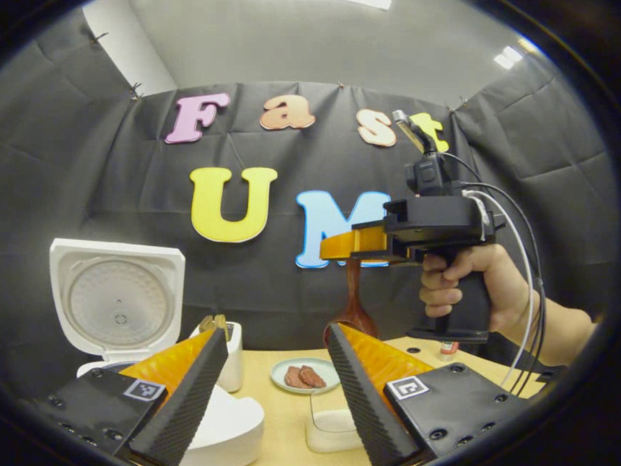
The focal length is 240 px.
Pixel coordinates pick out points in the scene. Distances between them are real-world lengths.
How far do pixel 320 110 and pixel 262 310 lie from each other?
3.436 feet

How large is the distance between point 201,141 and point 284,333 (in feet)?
3.265

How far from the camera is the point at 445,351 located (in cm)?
59.8

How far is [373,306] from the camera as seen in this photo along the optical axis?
34.19 inches

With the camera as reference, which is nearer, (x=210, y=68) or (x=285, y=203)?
(x=285, y=203)

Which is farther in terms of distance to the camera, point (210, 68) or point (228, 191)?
point (210, 68)

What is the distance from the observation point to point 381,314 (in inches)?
33.99

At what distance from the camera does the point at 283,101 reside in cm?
95.6

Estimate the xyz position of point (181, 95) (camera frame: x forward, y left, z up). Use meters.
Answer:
(0.891, 0.659, 0.859)

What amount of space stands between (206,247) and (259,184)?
349 millimetres

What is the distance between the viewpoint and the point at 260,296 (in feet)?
2.681

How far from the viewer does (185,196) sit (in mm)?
814

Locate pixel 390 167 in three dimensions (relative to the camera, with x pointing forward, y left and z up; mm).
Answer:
(956, -368, 325)

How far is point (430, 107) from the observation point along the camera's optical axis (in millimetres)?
1057

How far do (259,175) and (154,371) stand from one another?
0.879 metres

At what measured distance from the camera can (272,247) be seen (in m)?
0.847

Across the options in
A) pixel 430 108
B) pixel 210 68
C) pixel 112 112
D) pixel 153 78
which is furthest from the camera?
pixel 210 68

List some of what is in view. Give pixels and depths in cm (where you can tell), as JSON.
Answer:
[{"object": "small plate", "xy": [303, 376], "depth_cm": 57.2}, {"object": "clear container", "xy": [332, 421]}, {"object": "white chopstick holder", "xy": [231, 357]}, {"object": "wooden table", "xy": [288, 428]}, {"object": "wooden spoon", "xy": [353, 306]}]
